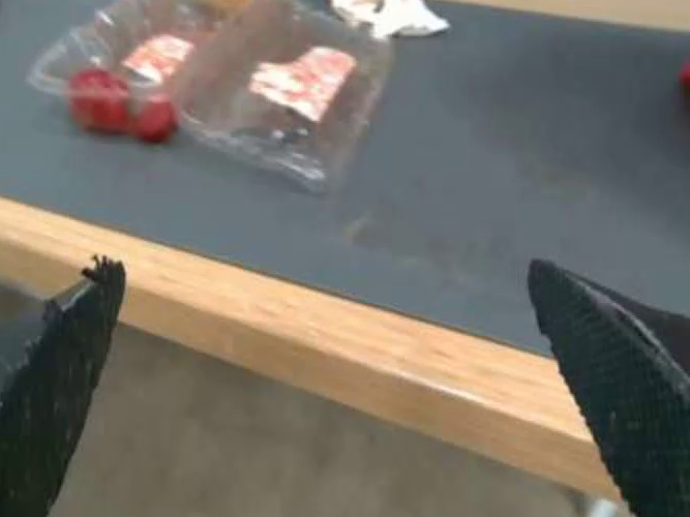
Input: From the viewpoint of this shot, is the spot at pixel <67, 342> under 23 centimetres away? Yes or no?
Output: Yes
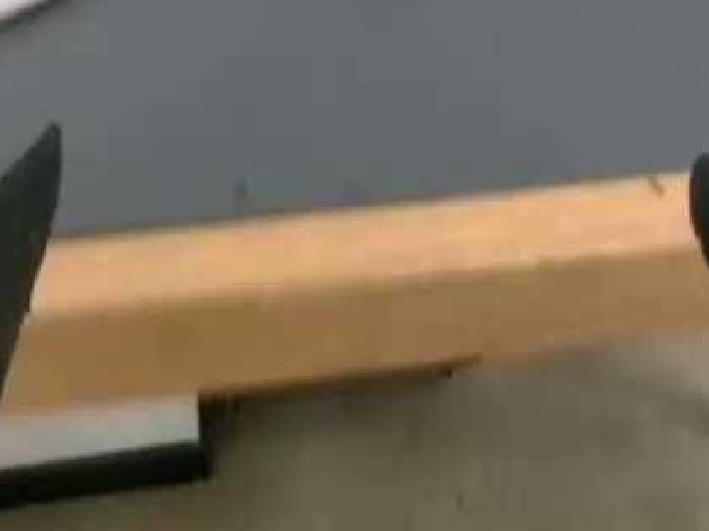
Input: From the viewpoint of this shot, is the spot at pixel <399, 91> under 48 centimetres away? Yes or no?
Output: Yes
